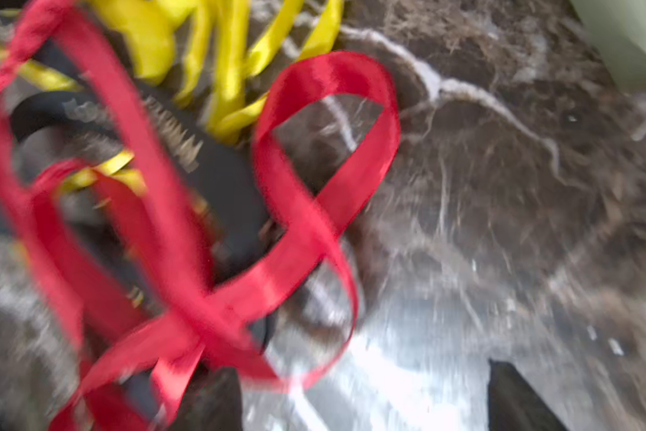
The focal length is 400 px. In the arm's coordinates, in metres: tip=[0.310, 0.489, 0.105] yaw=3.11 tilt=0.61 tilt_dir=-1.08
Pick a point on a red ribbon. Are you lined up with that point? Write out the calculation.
Red ribbon: at (198, 331)
Going straight down, the gripper lands at: (428, 294)
Gap right in the image ~ -0.102 m
Gap up in the image ~ -0.018 m
Image right, in the arm's axes = (cos(yaw), sin(yaw)) = (cos(3.11), sin(3.11)) = (-1.000, 0.032)
Image up, in the arm's axes = (-sin(yaw), cos(yaw)) = (-0.032, -1.000)
Move = gap right * image right + gap up * image up = -0.102 * (-1.000, 0.032) + (-0.018) * (-0.032, -1.000) = (0.103, 0.015) m
New position = tip + move = (0.310, 0.489) + (0.103, 0.015) = (0.413, 0.504) m
Distance to move = sqrt(0.103**2 + 0.015**2) = 0.104 m
Lined up (within 0.02 m)? 0.104 >= 0.02, so no
